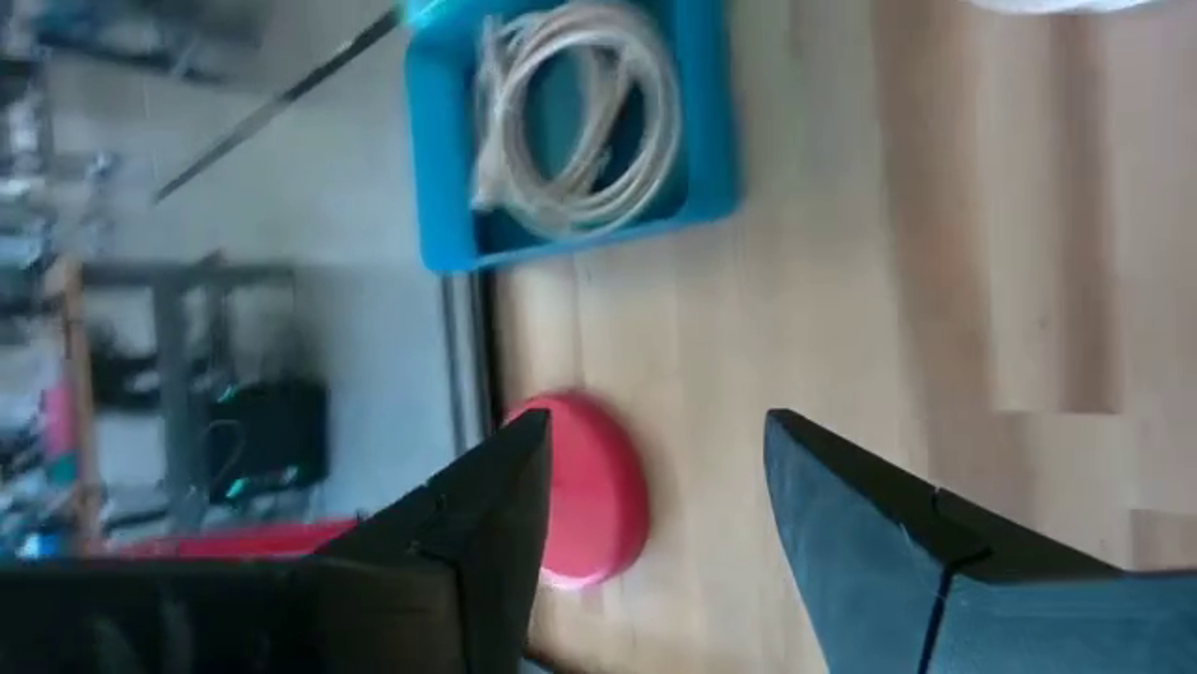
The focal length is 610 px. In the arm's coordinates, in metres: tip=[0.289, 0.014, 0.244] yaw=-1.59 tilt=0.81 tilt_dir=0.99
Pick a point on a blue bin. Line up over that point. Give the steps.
Blue bin: pixel (472, 240)
Going straight down, the gripper lands at: (961, 399)
Error right in the picture ≈ -0.350 m
Error up in the picture ≈ 0.123 m
Picture right, in the arm's axes = (cos(yaw), sin(yaw)) = (cos(-1.59), sin(-1.59)) = (-0.019, -1.000)
Picture up, in the arm's axes = (-sin(yaw), cos(yaw)) = (1.000, -0.019)
Move = error right * picture right + error up * picture up = -0.350 * (-0.019, -1.000) + 0.123 * (1.000, -0.019) = (0.130, 0.348) m
Goal = tip + move = (0.289, 0.014) + (0.130, 0.348) = (0.419, 0.362) m
Length of the move = sqrt(0.130^2 + 0.348^2) = 0.371 m
Lined up before the move (within 0.02 m)? 0.371 >= 0.02, so no
